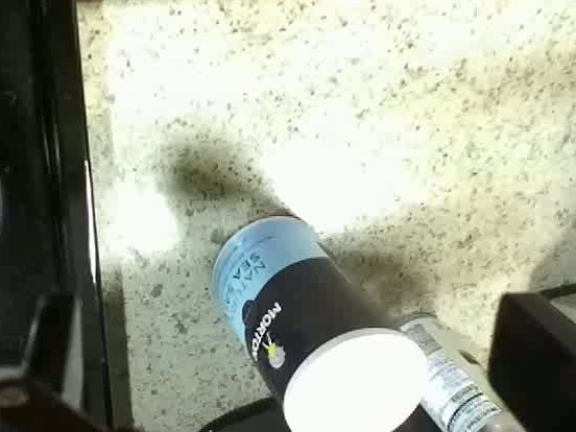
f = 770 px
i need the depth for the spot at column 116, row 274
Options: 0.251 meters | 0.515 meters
0.515 meters
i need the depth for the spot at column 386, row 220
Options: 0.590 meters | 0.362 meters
0.590 meters
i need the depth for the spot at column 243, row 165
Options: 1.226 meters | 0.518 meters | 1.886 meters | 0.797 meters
0.518 meters
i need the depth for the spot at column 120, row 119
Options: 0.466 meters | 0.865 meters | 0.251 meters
0.466 meters
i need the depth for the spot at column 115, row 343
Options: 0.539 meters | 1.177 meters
0.539 meters
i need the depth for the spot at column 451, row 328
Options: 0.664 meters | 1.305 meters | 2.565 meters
0.664 meters
